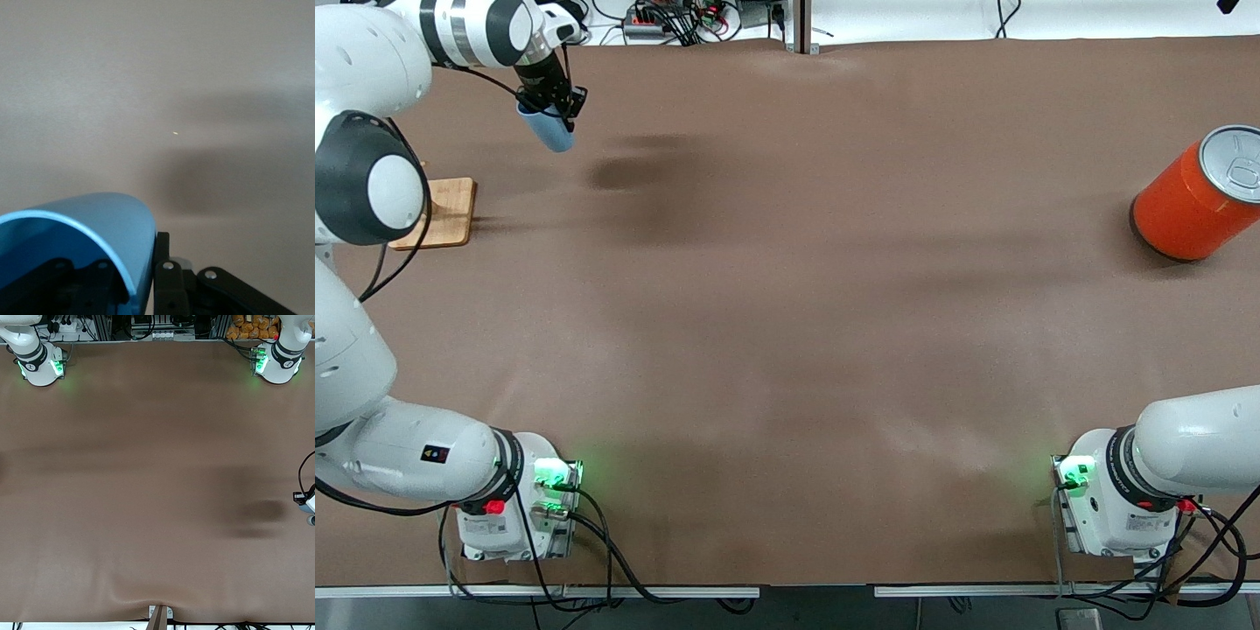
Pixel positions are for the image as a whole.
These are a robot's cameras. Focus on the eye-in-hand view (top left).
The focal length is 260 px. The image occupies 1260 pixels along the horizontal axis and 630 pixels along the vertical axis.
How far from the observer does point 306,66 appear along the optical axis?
10.12 inches

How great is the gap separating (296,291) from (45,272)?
1.061ft

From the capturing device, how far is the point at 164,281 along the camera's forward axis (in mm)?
103

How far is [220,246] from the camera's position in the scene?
0.30 metres

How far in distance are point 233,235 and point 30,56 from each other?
304mm

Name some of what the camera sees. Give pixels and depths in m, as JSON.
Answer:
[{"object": "light-blue cup", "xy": [80, 229], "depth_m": 0.099}]

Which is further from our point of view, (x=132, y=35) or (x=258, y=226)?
(x=258, y=226)

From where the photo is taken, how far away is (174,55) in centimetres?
26.4

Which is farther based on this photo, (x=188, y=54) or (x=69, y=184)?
(x=69, y=184)

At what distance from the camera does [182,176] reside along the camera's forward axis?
0.949 ft

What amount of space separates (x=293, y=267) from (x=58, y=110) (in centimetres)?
33.5

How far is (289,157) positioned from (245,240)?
111mm

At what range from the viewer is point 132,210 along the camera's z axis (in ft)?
0.61

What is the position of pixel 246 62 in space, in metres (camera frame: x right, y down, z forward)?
(0.092, -0.099, 0.260)

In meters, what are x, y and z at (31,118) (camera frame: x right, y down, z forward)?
(-0.140, -0.043, 0.288)

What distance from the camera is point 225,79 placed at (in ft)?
0.87

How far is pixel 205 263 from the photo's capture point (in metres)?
0.31

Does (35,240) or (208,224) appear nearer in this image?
(35,240)
